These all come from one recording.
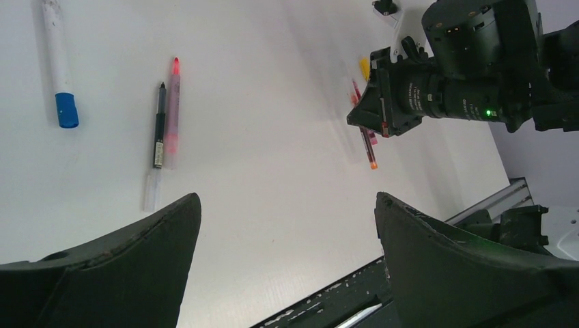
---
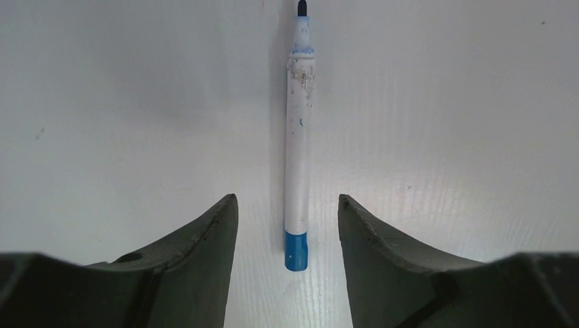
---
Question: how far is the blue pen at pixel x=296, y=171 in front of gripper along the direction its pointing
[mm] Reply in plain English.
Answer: I'd say 30 millimeters.

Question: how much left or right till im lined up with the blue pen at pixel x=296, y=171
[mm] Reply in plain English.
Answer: 5 millimeters right, roughly.

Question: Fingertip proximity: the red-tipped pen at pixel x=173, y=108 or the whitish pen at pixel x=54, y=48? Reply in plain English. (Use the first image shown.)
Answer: Pretty sure it's the red-tipped pen.

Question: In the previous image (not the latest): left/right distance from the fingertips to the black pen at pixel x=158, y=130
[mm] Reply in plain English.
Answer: About 146 millimeters left, I think.

